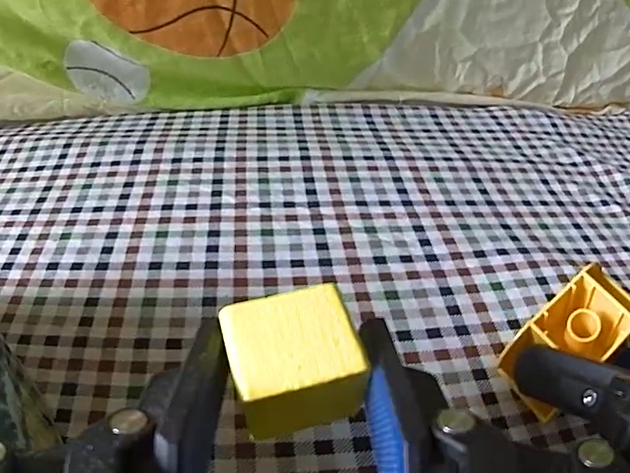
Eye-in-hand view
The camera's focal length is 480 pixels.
Q1. Could you tell me whether the small yellow cube would fit into a gap 10 millimeters wide? (Y/N)
A1. N

Q2. What is the depth value of the small yellow cube?
A2. Roughly 98 millimeters

